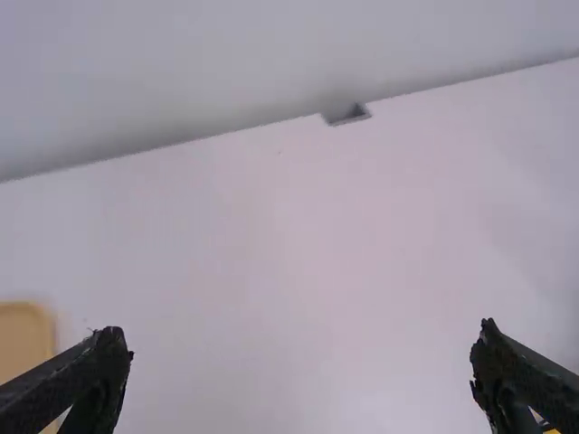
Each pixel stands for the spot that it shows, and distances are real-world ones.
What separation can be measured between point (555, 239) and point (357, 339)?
0.835 ft

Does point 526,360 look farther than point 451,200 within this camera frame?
No

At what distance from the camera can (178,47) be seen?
35.6cm

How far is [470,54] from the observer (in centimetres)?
54.2

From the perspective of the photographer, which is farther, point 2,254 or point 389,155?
point 389,155

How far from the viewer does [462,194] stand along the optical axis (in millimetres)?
406

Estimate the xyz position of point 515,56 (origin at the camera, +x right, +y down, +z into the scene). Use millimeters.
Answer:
(368, -277, 591)

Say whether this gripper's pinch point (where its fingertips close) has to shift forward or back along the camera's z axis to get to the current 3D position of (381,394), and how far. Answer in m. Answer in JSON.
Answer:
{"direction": "forward", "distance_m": 0.181}

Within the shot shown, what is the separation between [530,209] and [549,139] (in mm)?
148

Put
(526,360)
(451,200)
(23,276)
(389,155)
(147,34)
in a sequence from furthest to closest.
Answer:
(389,155) → (451,200) → (147,34) → (23,276) → (526,360)

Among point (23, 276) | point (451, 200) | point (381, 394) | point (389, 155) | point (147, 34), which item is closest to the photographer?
point (381, 394)

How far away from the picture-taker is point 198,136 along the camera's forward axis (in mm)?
447

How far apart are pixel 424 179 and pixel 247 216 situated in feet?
0.698

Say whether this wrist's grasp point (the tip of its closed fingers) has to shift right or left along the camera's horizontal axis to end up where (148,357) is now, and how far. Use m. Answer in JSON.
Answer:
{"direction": "left", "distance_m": 0.118}

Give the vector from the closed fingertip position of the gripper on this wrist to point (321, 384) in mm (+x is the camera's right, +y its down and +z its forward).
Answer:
(19, 95, 181)

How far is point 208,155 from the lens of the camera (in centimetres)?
41.2

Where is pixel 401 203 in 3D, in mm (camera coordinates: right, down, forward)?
(115, -18, 391)

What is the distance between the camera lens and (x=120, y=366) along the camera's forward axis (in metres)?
0.091

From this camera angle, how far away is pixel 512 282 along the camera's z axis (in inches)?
13.51

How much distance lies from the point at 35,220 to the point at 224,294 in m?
0.206

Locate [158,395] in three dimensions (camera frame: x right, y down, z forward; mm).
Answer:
(-104, 131, 263)

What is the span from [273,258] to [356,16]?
301mm

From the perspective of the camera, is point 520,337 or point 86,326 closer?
point 86,326

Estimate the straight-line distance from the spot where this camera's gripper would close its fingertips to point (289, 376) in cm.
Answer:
20.4

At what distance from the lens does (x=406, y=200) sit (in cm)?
39.4

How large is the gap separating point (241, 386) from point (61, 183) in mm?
284

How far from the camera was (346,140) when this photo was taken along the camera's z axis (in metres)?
0.446
